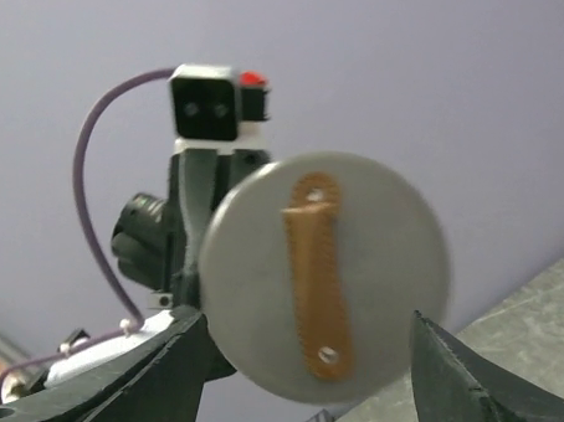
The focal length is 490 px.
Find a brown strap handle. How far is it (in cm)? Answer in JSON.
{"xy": [319, 274], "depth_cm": 19.0}
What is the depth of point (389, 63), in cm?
72.4
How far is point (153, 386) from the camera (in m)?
0.105
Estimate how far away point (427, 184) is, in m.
0.795
